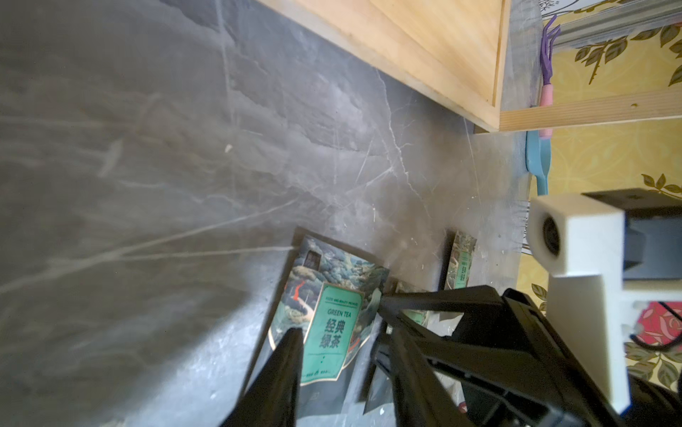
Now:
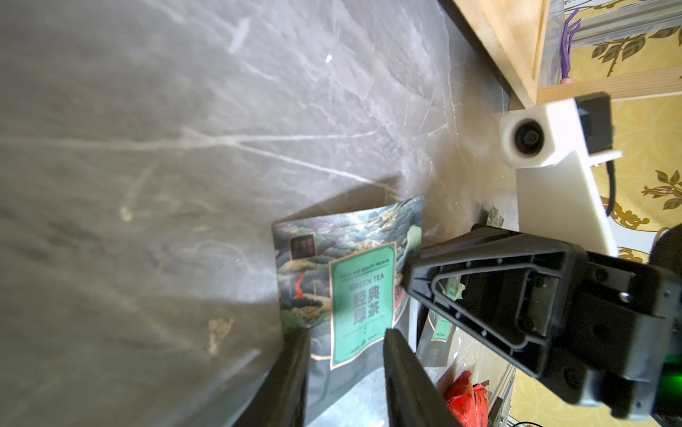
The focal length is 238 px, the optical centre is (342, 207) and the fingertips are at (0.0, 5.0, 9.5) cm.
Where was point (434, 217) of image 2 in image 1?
[384, 258]
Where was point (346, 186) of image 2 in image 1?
[262, 260]
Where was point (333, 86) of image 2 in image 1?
[236, 172]
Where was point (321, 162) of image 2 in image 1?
[229, 246]
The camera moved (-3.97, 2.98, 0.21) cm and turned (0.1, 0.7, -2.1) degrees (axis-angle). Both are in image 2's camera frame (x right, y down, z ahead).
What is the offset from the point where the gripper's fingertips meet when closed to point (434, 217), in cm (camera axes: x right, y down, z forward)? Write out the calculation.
Same point in image 1: (384, 258)
Lens distortion: small
Corrected for the turn = (384, 258) rotated by (-0.1, -0.7, 2.1) degrees = (379, 260)
Parallax in x = 379 - 434 = -55 px
Pixels from centre = 379 - 342 = 37 px
Depth = (focal length * move right - pixels from centre * move ahead) / parallax = (238 * (-3.97) - 37 * 0.21) / (-55) = (-944.86 - 7.77) / (-55) = -952.63 / (-55) = 17.3 cm
Right of the camera = (x - centre x) * depth / focal length = (434 - 342) * 17.3 / 238 = 6.7 cm
Down from the camera = (y - centre y) * depth / focal length = (217 - 207) * 17.3 / 238 = 0.7 cm
Offset = (right, down, depth) - fingertips = (6.7, 0.7, 17.3) - (0.0, 5.0, 9.5) = (6.7, -4.3, 7.8) cm
Would the fingertips close on that exact spot? no
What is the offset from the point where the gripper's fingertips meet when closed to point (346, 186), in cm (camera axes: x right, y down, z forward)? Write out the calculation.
Same point in image 1: (262, 260)
Lens distortion: small
Corrected for the turn = (262, 260) rotated by (-0.1, -0.7, 2.1) degrees = (257, 258)
Parallax in x = 257 - 346 = -89 px
Pixels from centre = 257 - 342 = -85 px
Depth = (focal length * move right - pixels from centre * move ahead) / parallax = (238 * (-3.97) - (-85) * 0.21) / (-89) = (-944.86 - (-17.85)) / (-89) = -927.01 / (-89) = 10.4 cm
Right of the camera = (x - centre x) * depth / focal length = (346 - 342) * 10.4 / 238 = 0.2 cm
Down from the camera = (y - centre y) * depth / focal length = (186 - 207) * 10.4 / 238 = -0.9 cm
Offset = (right, down, depth) - fingertips = (0.2, -0.9, 10.4) - (0.0, 5.0, 9.5) = (0.2, -5.9, 0.9) cm
Would the fingertips close on that exact spot? no
